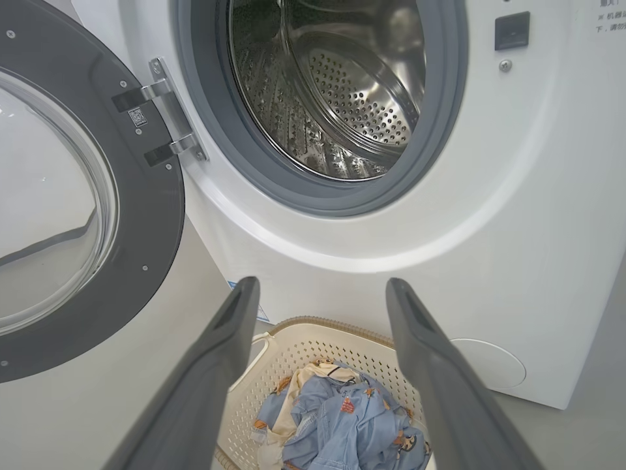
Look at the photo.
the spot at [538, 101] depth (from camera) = 25 cm
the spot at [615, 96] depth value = 21 cm
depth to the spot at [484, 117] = 28 cm
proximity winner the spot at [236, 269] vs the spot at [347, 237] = The spot at [347, 237]
